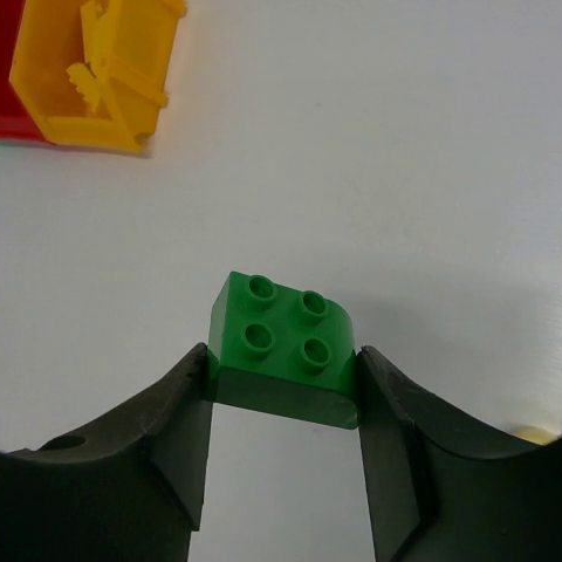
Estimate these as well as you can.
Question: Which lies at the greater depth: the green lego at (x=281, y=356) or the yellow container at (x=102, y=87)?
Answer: My answer is the yellow container.

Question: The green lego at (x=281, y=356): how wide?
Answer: Around 4.2 centimeters across.

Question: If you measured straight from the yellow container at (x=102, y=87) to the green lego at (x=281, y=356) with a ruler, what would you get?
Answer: About 34.2 centimeters.

